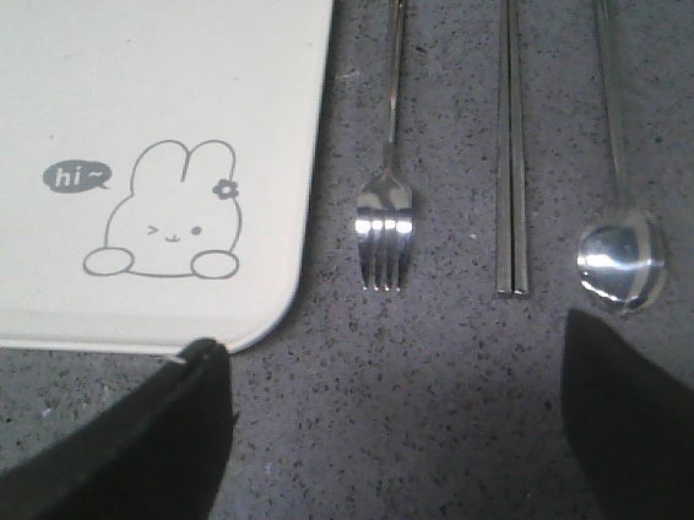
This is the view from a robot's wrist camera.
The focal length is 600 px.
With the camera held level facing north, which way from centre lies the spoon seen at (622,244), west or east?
east
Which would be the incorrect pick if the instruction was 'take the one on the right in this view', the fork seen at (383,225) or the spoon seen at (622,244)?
the fork
